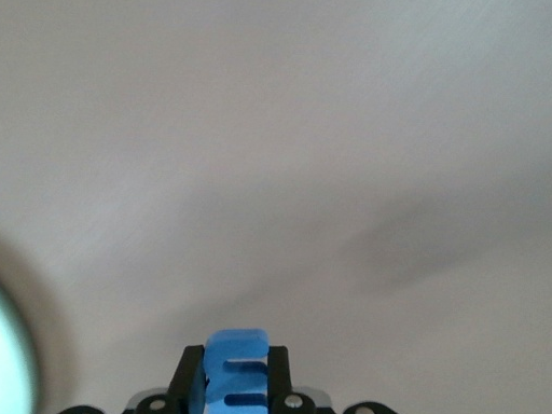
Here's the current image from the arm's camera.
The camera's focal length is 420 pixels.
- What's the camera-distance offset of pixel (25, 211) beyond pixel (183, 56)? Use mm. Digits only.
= 38
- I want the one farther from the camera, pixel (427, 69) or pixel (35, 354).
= pixel (35, 354)
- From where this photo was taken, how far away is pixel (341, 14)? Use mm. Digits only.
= 218
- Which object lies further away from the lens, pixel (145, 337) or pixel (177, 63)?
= pixel (145, 337)
